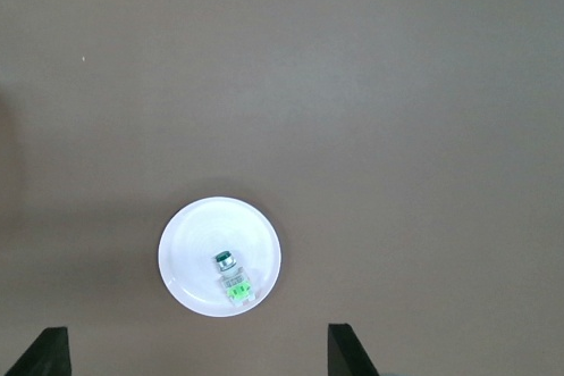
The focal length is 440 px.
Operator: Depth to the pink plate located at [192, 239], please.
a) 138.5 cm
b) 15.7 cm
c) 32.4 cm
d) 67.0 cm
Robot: d
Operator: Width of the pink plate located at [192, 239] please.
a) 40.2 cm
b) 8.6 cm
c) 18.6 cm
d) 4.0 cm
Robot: c
